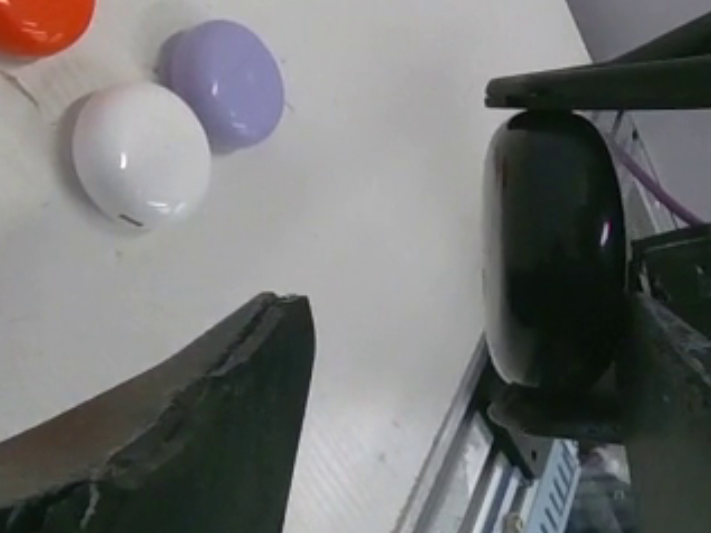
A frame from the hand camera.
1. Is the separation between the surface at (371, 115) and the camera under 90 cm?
Yes
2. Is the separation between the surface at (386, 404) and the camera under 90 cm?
Yes
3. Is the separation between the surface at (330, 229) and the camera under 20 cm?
No
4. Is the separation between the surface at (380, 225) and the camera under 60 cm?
Yes
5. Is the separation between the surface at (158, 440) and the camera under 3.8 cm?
No
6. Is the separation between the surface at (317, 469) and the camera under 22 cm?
No
